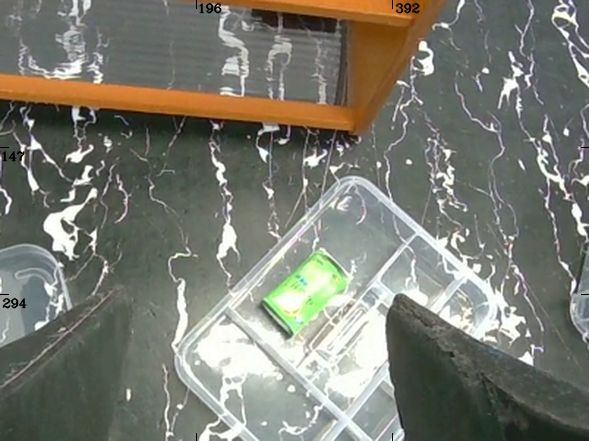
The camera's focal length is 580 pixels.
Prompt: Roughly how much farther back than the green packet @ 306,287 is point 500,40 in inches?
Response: 5.2 in

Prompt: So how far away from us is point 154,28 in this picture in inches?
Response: 19.4 in

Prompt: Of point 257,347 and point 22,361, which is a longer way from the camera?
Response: point 257,347

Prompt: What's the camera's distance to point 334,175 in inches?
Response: 18.8 in

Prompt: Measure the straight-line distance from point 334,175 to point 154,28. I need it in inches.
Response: 7.9 in

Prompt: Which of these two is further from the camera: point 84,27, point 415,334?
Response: point 84,27

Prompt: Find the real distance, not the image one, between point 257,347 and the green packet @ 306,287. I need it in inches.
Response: 2.3 in

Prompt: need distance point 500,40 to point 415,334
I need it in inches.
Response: 19.7 in

